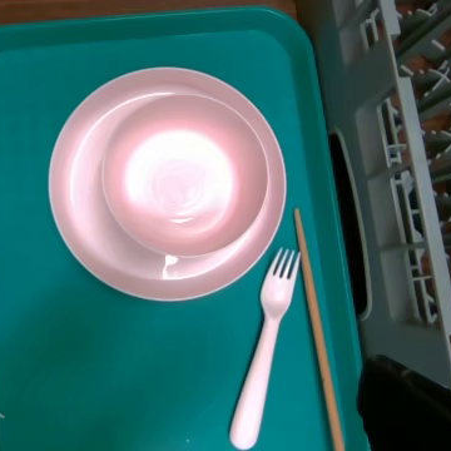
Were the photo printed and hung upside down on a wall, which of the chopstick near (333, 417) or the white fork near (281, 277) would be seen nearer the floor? the white fork
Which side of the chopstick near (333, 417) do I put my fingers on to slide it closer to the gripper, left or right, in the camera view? right
